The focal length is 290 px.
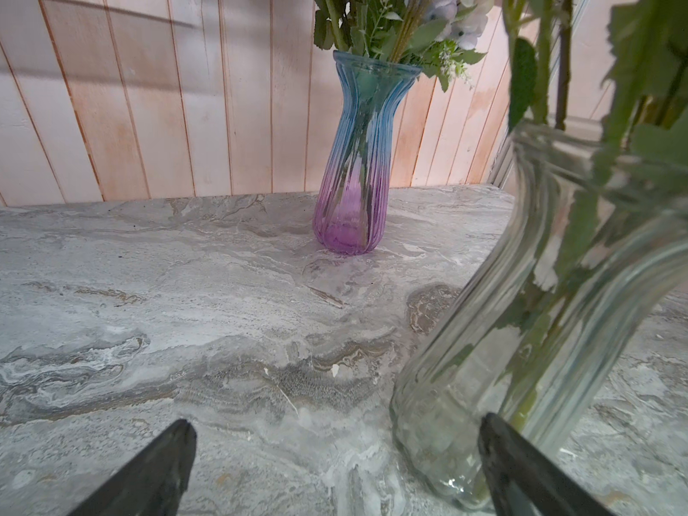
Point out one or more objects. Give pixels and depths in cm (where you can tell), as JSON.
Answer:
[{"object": "clear vase", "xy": [556, 312]}, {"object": "tall vase", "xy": [353, 178], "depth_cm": 36.4}]

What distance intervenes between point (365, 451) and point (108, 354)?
226 millimetres

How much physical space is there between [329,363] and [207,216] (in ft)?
0.99

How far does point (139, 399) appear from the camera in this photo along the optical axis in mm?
215

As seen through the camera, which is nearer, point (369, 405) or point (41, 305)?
point (369, 405)

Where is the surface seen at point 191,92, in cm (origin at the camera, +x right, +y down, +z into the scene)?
(-23.4, -23.7, 44.0)

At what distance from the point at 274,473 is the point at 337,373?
0.09 metres

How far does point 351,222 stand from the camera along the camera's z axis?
1.278ft

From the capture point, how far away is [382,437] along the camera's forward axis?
0.22m

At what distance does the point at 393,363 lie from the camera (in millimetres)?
276

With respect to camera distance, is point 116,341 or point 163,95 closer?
point 116,341

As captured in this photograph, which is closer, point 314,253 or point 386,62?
point 386,62

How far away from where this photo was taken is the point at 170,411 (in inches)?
8.34

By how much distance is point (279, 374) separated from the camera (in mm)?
249

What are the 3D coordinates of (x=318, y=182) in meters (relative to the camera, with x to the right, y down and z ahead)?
(-0.054, -0.144, 0.595)

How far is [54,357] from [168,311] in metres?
0.09

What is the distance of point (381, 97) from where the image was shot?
313 mm

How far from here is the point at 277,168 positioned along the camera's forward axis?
1.801ft
